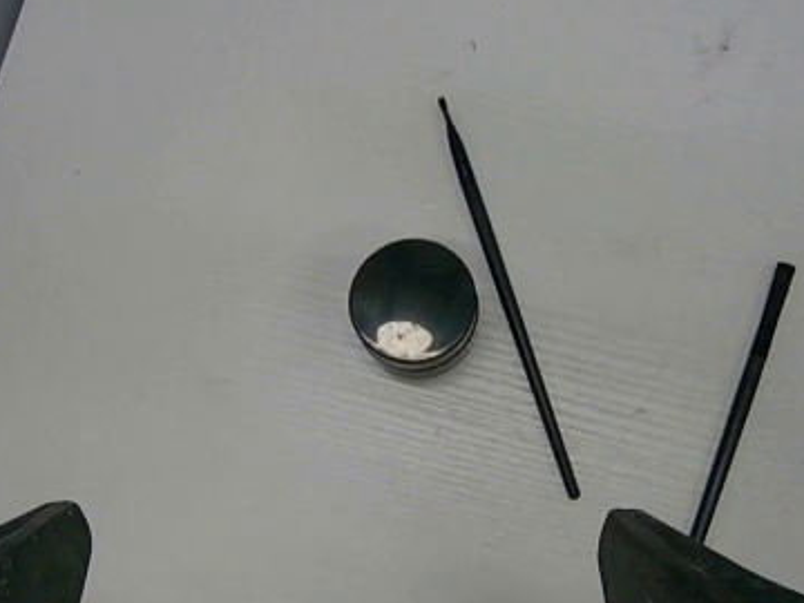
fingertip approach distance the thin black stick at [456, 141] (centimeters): 21.7
